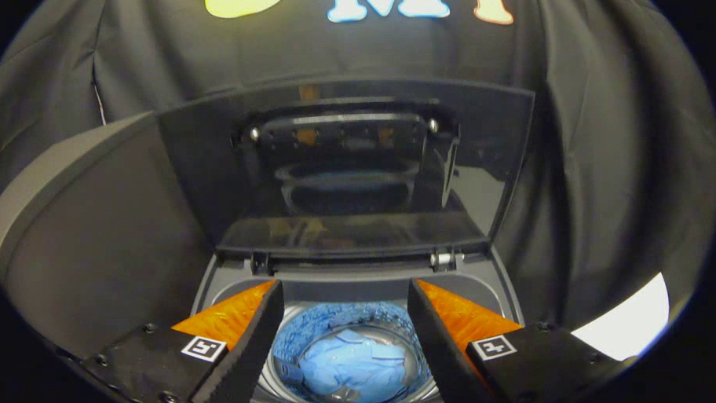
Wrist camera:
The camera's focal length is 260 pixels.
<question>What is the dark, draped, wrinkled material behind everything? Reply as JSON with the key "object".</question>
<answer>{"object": "black curtain"}</answer>
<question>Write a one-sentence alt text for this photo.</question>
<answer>A two-fingered gripper reaches toward an open top-loading washing machine in front of a dark curtain.</answer>
<question>How far from the camera would you say point (458, 119) is?</question>
<answer>196 mm</answer>
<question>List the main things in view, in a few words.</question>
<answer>Open-lidded machine, blue fabric, gripper fingers, black curtain, colourful letters</answer>
<question>The top-loading washing machine at (352, 283) is how far from the camera?</question>
<answer>273 mm</answer>
<question>Depth reading at point (226, 197)?</question>
<answer>251 mm</answer>
